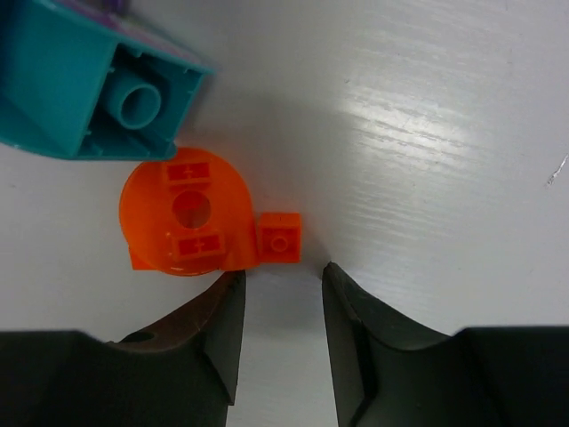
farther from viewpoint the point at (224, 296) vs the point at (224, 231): the point at (224, 231)
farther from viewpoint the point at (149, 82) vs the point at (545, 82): the point at (545, 82)
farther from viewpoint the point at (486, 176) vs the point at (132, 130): the point at (486, 176)
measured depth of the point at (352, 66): 12.0 cm
